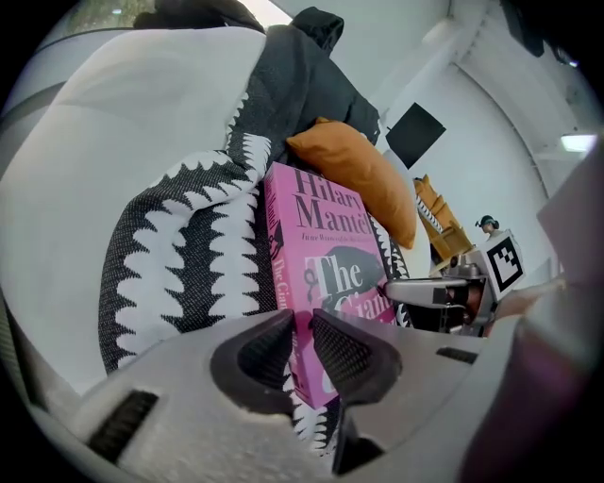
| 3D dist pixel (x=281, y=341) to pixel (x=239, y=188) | 13.6 centimetres |
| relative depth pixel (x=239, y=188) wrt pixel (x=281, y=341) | 3.6 centimetres |
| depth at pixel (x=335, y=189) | 17.5 centimetres |
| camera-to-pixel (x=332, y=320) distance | 8.7 centimetres |
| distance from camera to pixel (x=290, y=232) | 12.8 centimetres |
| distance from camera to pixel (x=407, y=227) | 29.0 centimetres |
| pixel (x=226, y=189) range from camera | 11.4 centimetres |
